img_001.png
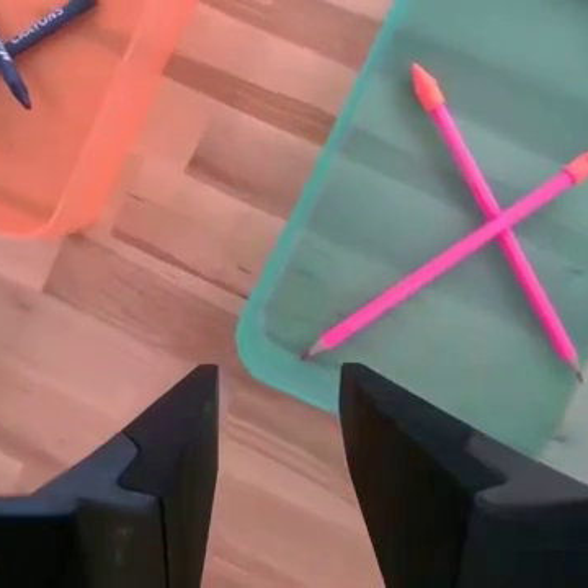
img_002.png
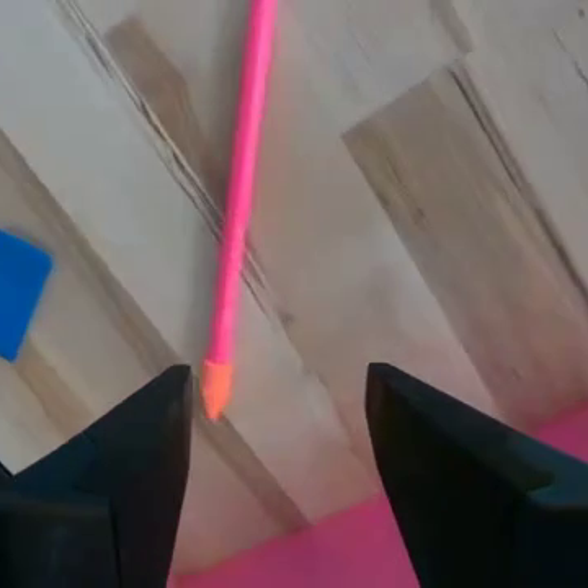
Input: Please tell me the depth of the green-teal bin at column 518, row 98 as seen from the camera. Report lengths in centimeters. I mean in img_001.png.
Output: Approximately 28.0 centimeters
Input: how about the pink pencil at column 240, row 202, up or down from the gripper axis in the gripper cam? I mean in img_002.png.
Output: Up
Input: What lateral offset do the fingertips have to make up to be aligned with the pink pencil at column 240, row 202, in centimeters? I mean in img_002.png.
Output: Left 0.9 centimeters
